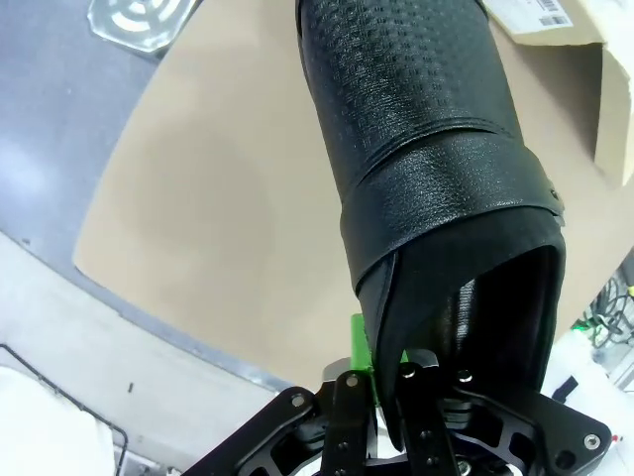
pixel (428, 111) / the shoe at (426, 149) distance - 1.2 centimetres
3D dist pixel (75, 38) to pixel (626, 315) - 184.0 centimetres
estimated 3D distance, pixel (544, 218) to pixel (104, 213) - 33.8 centimetres
the shoe at (426, 149) depth from viewpoint - 9.4 centimetres
pixel (75, 38) vs pixel (104, 213) depth delta - 60.3 centimetres
Euclidean pixel (550, 113)–pixel (71, 297) - 174.2 centimetres
